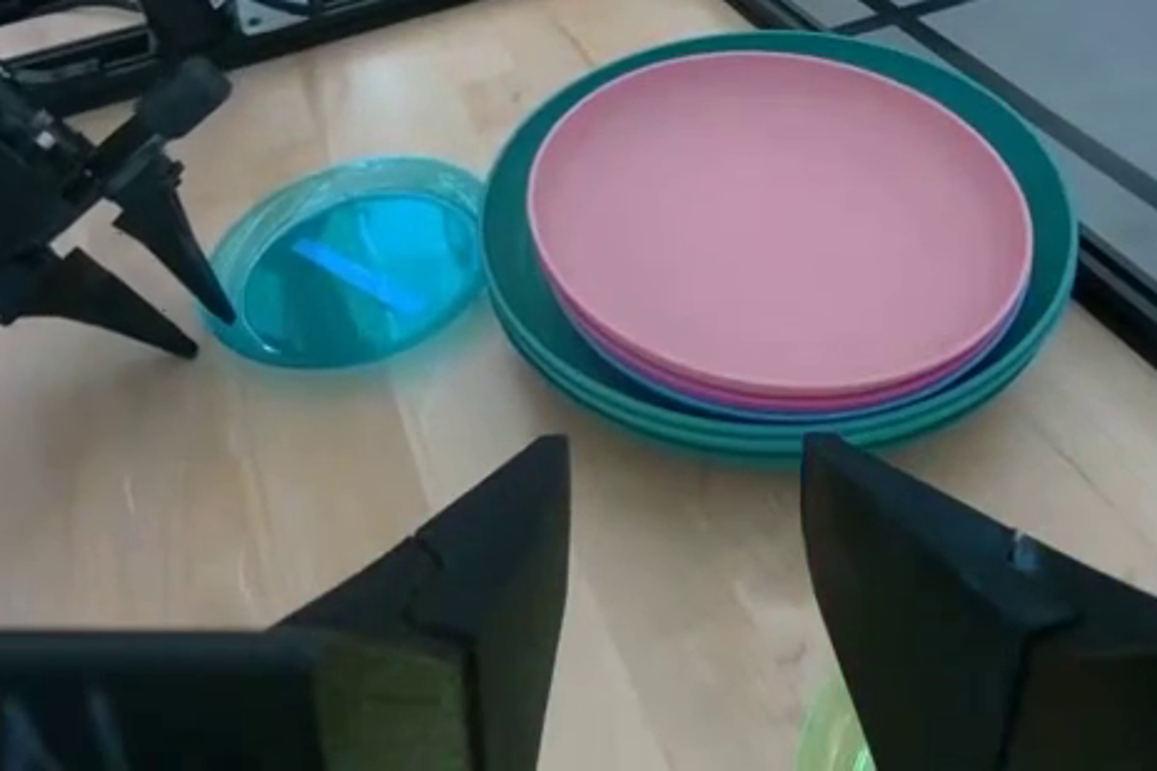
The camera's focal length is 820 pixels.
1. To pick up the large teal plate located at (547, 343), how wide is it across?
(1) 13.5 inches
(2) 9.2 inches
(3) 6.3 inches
(2)
